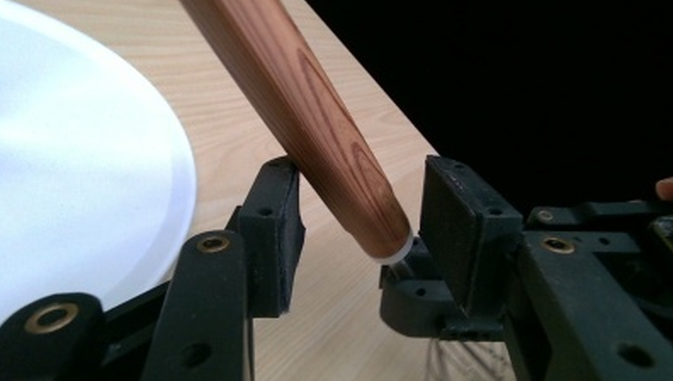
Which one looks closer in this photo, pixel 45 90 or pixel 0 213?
pixel 0 213

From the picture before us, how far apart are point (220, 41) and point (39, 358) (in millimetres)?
62

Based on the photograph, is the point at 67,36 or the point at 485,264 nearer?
the point at 485,264

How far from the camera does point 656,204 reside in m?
0.143

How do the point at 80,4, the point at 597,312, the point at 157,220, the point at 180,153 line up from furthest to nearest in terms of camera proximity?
the point at 80,4 → the point at 180,153 → the point at 157,220 → the point at 597,312

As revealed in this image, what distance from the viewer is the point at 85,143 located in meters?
0.183

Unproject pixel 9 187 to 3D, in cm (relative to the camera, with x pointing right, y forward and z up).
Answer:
(-13.6, 15.3, 0.1)

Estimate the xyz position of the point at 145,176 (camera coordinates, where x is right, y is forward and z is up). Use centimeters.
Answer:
(-9.9, 19.1, 0.8)

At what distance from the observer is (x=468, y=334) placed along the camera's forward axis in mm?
122

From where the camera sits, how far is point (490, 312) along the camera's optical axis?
0.273 ft

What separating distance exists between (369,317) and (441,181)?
6.51 inches

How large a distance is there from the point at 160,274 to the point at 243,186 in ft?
0.281

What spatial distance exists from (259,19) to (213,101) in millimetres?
212

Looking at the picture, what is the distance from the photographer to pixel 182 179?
0.202 metres

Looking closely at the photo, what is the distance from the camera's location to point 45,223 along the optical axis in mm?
153

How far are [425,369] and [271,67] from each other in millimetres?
226

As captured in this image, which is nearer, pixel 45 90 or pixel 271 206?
pixel 271 206

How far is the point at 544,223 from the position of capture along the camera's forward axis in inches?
5.46

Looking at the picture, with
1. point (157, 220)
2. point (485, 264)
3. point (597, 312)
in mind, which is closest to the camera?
point (597, 312)

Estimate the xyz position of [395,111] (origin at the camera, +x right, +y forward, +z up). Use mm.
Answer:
(69, 435, 93)

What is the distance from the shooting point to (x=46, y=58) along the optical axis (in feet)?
0.650

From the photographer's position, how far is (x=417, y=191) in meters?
0.358

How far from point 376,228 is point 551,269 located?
0.049m
